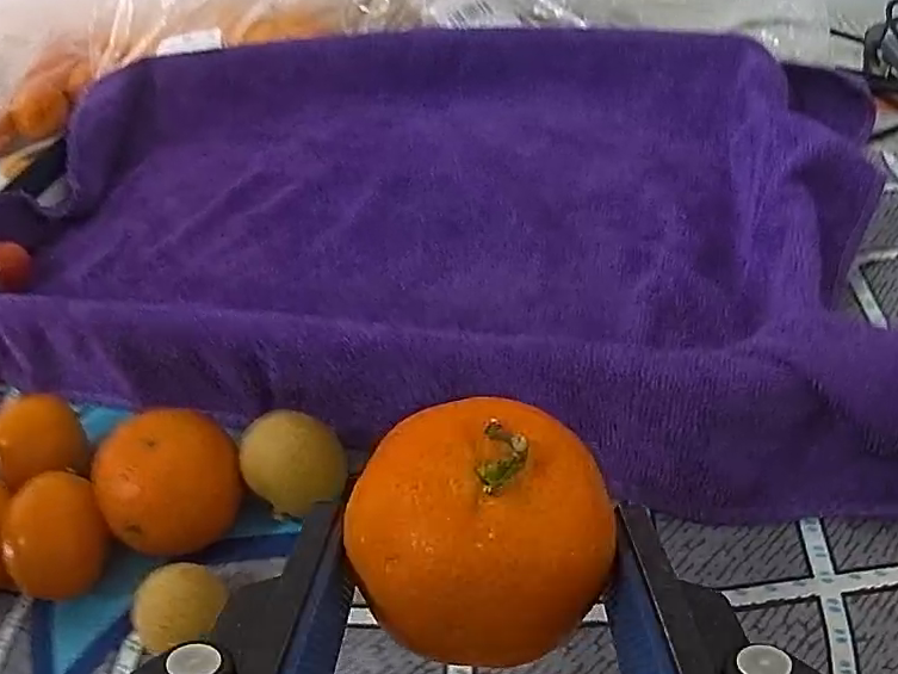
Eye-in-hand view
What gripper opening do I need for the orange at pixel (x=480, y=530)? 3.8cm
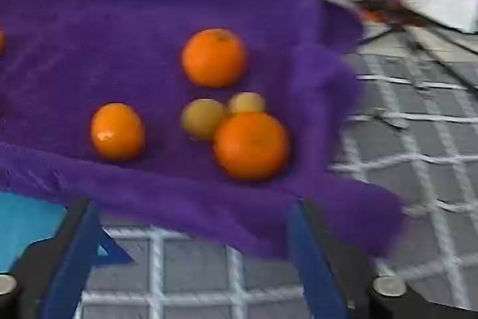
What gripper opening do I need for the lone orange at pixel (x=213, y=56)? 4.5cm
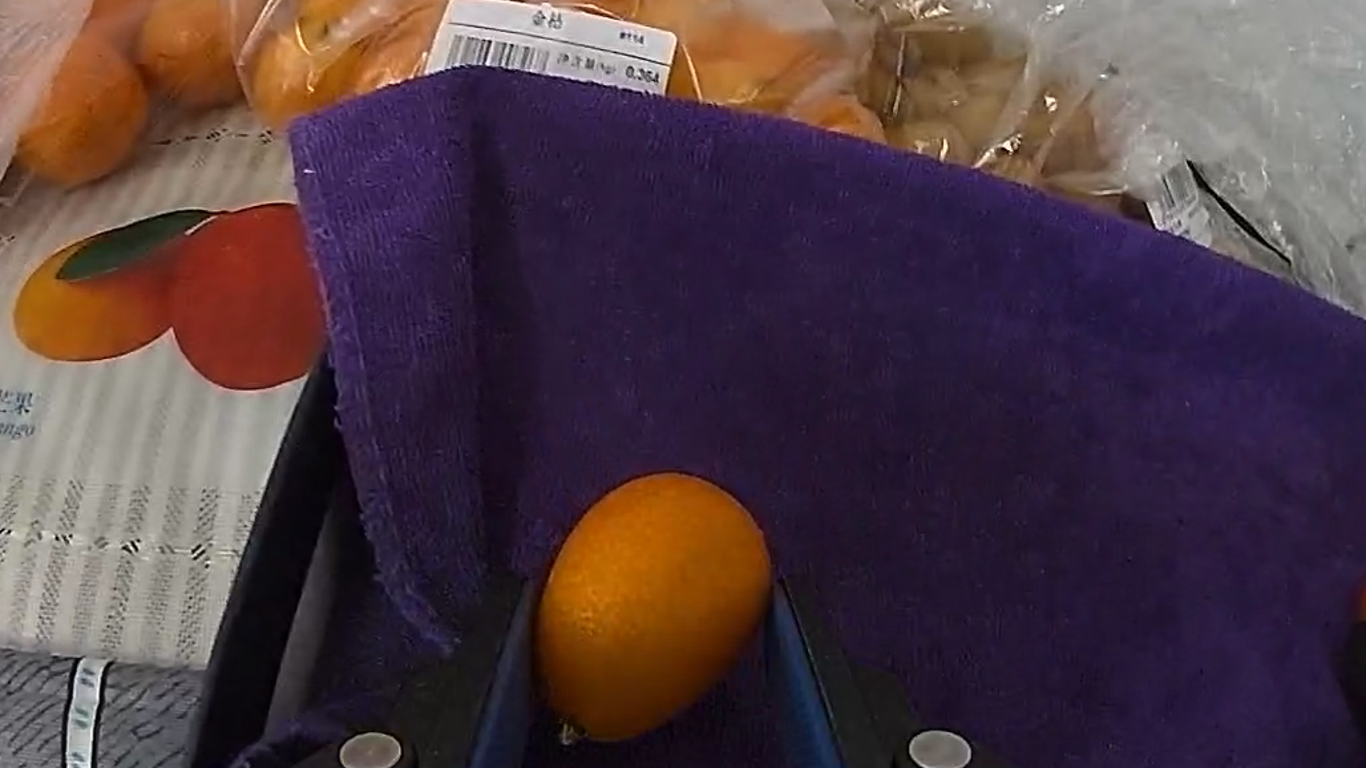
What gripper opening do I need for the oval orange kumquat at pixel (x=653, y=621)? 4.0cm
